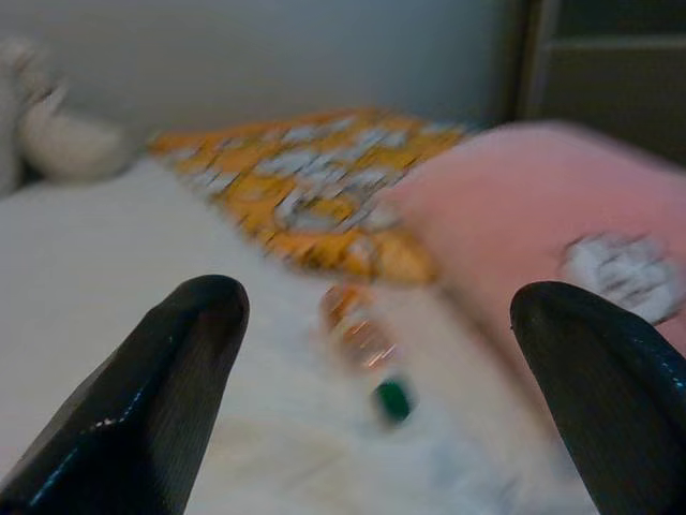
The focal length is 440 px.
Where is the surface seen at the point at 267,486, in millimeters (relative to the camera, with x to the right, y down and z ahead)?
(-62, 173, 327)

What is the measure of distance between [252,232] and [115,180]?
462mm

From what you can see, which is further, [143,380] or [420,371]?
[420,371]

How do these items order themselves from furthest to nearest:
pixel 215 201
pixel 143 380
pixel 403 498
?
pixel 215 201 > pixel 403 498 > pixel 143 380

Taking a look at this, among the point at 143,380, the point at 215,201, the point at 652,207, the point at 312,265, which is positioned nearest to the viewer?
the point at 143,380

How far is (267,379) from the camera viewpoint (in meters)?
0.42

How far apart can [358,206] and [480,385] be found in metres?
0.43

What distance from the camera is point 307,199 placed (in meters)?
0.80

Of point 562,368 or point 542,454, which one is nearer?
point 562,368

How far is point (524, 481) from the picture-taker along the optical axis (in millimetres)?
332

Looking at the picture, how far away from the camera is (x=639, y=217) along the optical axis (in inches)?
14.17

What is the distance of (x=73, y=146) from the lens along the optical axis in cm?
92.4

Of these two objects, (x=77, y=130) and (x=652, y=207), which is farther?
(x=77, y=130)

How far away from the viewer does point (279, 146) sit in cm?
113.1

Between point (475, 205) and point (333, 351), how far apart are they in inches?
8.28

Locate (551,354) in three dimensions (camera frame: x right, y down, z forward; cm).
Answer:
(4.1, 2.0, 8.8)

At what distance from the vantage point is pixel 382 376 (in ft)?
1.38

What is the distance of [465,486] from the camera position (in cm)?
32.5

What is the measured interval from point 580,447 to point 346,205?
27.58 inches

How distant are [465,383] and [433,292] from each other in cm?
15.1

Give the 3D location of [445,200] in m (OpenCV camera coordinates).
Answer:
(0.106, -0.064, 0.482)

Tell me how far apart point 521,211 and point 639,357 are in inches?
14.23

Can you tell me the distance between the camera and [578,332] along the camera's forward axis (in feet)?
0.26
